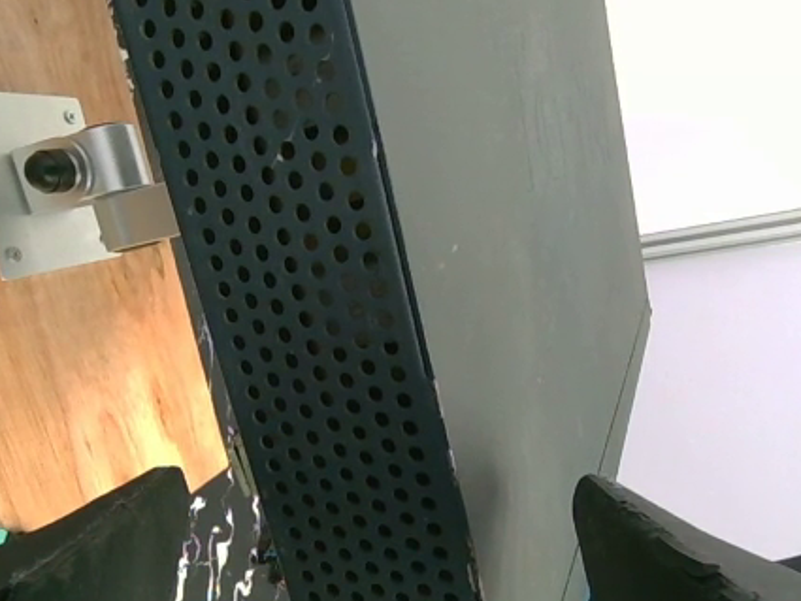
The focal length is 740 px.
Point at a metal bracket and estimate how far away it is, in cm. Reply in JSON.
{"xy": [66, 194], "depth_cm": 39.9}
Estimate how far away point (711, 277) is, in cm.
96.8
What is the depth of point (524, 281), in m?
0.192
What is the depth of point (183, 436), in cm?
52.5
